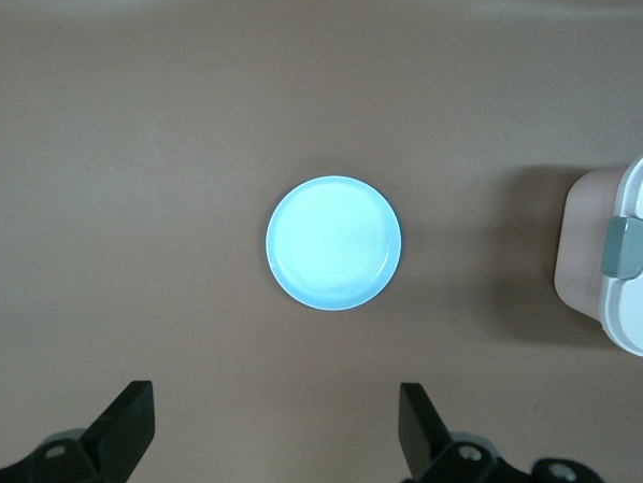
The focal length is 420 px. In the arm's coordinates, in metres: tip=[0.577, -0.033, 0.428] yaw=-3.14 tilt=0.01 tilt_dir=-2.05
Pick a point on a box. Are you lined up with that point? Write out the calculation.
Box: at (624, 255)
Going straight down, the gripper lands at: (293, 269)
Offset right in the image ≈ 0.350 m
Offset up in the image ≈ 0.027 m
Image right, in the arm's axes = (cos(yaw), sin(yaw)) = (cos(-3.14), sin(-3.14)) = (-1.000, -0.002)
Image up, in the arm's axes = (-sin(yaw), cos(yaw)) = (0.002, -1.000)
Move = offset right * image right + offset up * image up = 0.350 * (-1.000, -0.002) + 0.027 * (0.002, -1.000) = (-0.350, -0.028) m
Target = tip + move = (0.577, -0.033) + (-0.350, -0.028) = (0.227, -0.061) m
Length of the move = sqrt((-0.350)^2 + (-0.028)^2) = 0.351 m
Lined up (within 0.02 m)? 0.351 >= 0.02, so no
